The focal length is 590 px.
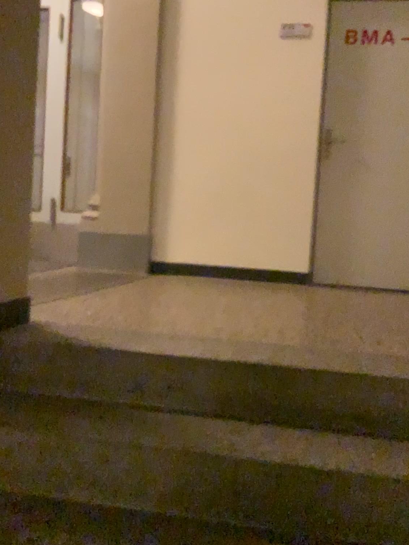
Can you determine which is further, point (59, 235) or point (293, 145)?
point (59, 235)

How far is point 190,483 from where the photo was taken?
1.46m

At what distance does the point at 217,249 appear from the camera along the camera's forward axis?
4164 mm

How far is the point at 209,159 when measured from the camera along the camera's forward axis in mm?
4136

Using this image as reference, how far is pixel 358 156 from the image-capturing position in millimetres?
4040

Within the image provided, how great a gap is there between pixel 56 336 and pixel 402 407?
1065mm

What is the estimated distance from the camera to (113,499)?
58.0 inches

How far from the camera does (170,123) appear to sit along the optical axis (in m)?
4.16

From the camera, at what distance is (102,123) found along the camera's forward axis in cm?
416

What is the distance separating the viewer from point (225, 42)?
4051 mm

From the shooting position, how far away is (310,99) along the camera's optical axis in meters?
3.97

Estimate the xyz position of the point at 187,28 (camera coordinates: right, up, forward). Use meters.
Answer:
(-0.12, 1.74, 4.10)

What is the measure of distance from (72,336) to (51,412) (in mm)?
347

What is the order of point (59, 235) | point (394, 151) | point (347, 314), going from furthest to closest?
point (59, 235), point (394, 151), point (347, 314)

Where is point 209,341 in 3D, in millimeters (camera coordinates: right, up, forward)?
(16, -233, 1988)

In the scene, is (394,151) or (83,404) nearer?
(83,404)

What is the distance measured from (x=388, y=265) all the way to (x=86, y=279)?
2048 mm

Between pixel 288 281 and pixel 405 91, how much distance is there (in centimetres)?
154

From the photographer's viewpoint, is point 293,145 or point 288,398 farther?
point 293,145

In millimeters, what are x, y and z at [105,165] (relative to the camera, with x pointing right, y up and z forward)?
(-707, 770, 4179)

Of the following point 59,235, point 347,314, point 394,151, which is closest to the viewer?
point 347,314

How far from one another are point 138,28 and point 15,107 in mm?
2498

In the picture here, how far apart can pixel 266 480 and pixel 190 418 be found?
0.29 metres
